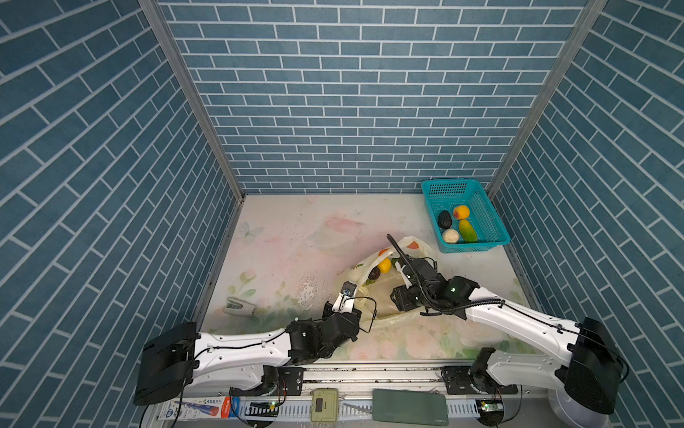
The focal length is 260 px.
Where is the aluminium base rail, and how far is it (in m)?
(358, 386), 0.745 m
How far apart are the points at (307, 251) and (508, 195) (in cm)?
89.3
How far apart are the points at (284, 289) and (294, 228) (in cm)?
27.1
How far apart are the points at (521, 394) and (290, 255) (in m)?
0.85
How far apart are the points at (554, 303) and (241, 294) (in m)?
1.07
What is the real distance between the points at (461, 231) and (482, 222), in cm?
10.6
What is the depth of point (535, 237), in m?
0.97
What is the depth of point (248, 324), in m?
0.86
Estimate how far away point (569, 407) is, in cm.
71.8
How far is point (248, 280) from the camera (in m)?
0.96
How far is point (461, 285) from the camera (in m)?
0.58
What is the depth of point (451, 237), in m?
1.02
